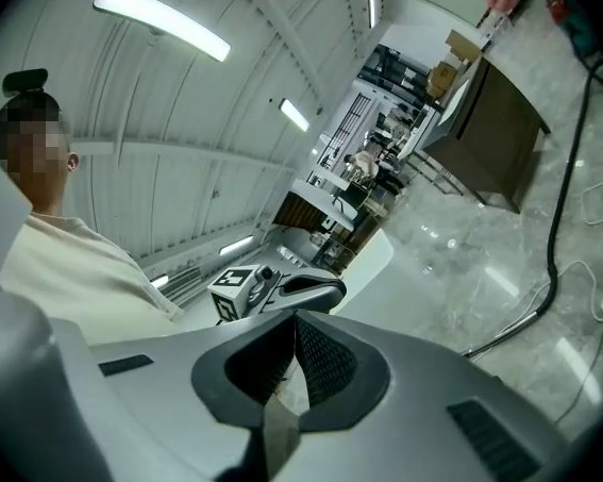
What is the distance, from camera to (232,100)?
160.7cm

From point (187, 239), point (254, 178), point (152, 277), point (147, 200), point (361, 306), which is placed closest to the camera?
point (361, 306)

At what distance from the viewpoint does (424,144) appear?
0.928 m

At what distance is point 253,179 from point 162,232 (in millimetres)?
2113

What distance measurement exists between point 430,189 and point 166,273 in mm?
4697

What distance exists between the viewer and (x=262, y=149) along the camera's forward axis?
286.2 cm

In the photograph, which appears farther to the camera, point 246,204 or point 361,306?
point 246,204

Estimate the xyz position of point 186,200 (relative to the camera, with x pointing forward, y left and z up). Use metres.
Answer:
(2.129, 1.791, 0.620)

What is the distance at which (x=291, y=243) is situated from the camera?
19.316 feet

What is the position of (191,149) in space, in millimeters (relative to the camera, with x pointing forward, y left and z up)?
(1482, 1274, 1063)

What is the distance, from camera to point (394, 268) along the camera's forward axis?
3.298 feet

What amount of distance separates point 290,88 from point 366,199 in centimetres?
283.2

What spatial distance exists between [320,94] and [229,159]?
2.570 metres

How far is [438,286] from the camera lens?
1034 mm

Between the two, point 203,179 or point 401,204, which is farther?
point 401,204

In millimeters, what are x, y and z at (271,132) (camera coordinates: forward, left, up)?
(2723, 565, 2112)

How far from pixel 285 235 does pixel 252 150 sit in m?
3.577

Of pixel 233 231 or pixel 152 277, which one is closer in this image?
pixel 152 277

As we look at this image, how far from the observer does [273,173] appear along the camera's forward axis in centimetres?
386.1

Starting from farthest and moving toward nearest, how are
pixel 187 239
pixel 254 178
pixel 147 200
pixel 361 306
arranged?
pixel 254 178 > pixel 187 239 > pixel 147 200 > pixel 361 306

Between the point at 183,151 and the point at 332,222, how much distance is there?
4.602 m

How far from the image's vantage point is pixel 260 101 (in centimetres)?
196.9

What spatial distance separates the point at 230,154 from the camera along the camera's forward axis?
6.728 ft
